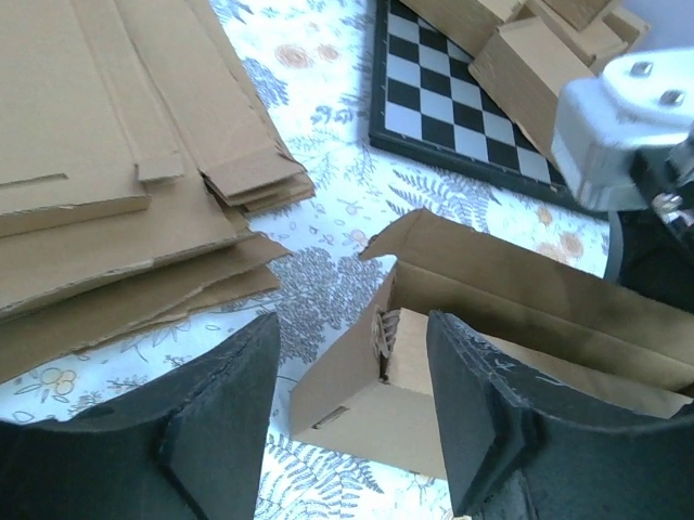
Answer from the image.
nearer the camera? the point at [532, 465] or the point at [200, 311]
Answer: The point at [532, 465].
is the point at [530, 60] further away than 20 centimetres from cam
(yes/no)
Answer: Yes.
Length of the straight line joining the point at [99, 39] and the point at [200, 311] (cm)?
Answer: 23.0 centimetres.
Which is nearest the camera out of the point at [18, 335] and the point at [130, 183]?
Answer: The point at [18, 335].
Determine whether the point at [18, 387] is positioned at a distance of less than 51 centimetres from the camera. (yes/no)
Answer: Yes.
Please tell me the depth of the point at [99, 39] as seen from the camera. [cm]
Answer: 34.7 centimetres.
